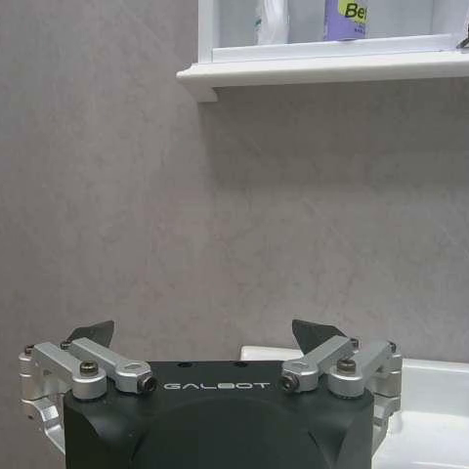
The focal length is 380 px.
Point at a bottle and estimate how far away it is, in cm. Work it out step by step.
Location: (346, 17)
Edges: (325, 20), (366, 20)
Apparent size = 366 − 325 = 41 px
Actual size ≈ 4.8 cm
Distance from the camera = focal length × actual size / apparent size = 380 × 4.8 / 41 = 44.5 cm
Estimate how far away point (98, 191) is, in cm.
60.3
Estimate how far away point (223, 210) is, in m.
0.57
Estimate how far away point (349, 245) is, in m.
0.54
